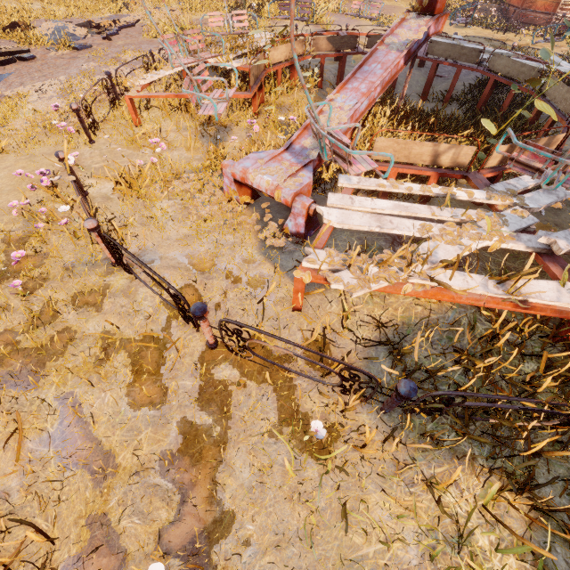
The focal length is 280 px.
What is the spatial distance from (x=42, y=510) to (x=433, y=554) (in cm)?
313

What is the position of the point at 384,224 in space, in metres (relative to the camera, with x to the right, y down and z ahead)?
(1.26, -0.76, 3.62)

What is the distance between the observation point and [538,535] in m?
2.19

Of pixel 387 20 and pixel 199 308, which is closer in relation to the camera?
pixel 199 308

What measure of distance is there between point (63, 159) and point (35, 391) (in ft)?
11.8

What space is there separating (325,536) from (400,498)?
69cm

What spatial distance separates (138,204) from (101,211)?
0.60 metres

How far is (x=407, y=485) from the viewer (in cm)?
246

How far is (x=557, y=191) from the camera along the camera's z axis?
4.20 metres

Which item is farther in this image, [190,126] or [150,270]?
[190,126]

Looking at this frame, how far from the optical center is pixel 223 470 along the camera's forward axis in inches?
103

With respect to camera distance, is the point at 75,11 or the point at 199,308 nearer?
the point at 199,308

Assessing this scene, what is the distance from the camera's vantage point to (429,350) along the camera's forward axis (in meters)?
3.27

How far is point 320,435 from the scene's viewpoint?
8.27 ft

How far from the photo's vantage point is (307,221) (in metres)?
4.22

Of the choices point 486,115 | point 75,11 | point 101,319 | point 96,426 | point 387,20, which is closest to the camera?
point 96,426

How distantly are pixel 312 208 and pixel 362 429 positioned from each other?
2.80 m

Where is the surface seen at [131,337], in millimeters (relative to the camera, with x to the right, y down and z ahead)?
(-1821, 618, 3379)

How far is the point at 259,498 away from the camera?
8.02ft

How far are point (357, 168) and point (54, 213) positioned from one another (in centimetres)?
444

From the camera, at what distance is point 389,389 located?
2.85m

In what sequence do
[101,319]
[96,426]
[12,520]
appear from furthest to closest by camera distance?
[101,319] > [96,426] > [12,520]

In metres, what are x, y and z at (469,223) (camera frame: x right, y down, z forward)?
(2.30, -0.77, 3.55)
